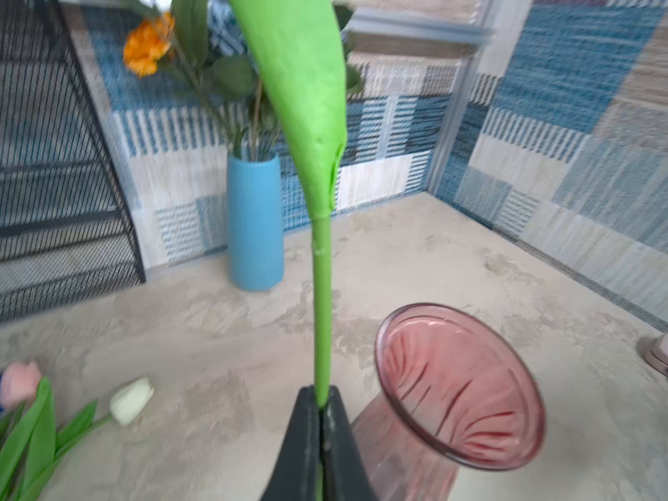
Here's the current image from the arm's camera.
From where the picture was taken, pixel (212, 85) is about 303 millimeters away.
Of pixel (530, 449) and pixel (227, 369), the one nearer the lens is pixel (530, 449).
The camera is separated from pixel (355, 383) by 392 millimeters.
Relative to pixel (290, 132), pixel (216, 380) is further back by 305 millimeters.
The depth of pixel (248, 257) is 439 millimeters.
